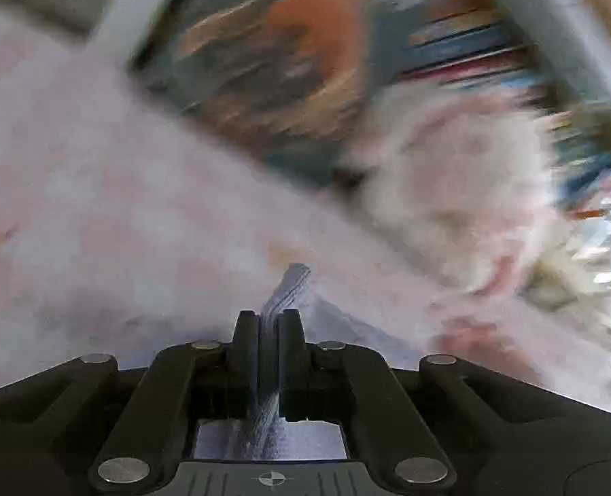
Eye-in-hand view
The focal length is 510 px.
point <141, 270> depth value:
21 centimetres
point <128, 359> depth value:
17 centimetres
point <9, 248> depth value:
17 centimetres
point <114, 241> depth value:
21 centimetres
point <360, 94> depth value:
39 centimetres
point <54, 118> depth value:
25 centimetres
